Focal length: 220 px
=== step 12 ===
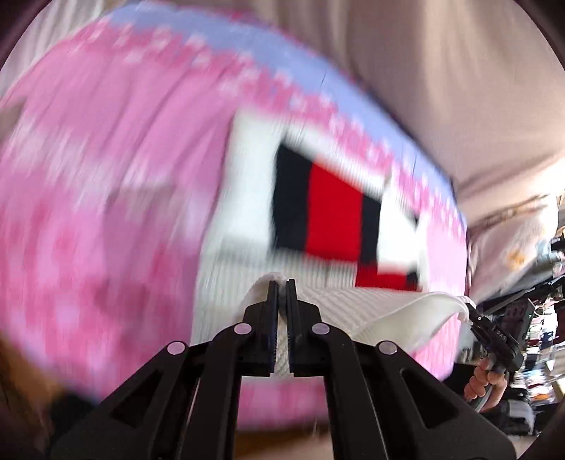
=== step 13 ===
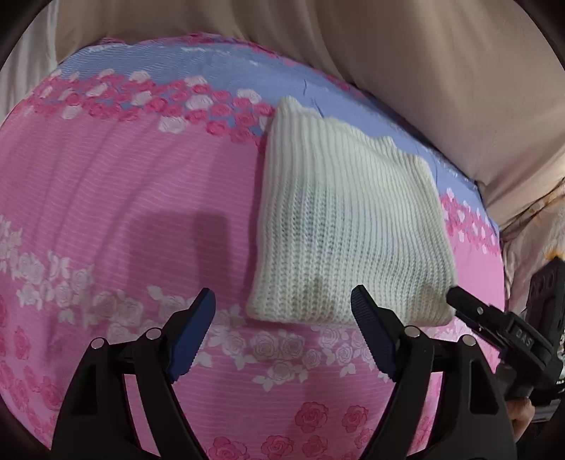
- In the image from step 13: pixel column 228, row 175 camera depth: 22.7 cm
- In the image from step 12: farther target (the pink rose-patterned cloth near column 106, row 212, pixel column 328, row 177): Pixel column 328, row 177
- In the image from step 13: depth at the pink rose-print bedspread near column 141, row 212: 17.8 cm
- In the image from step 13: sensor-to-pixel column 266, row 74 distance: 33.5 cm
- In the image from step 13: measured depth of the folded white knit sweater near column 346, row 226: 17.1 cm
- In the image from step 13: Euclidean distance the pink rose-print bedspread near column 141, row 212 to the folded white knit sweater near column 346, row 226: 18.9 cm
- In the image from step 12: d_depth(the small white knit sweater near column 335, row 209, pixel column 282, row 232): 4.7 cm
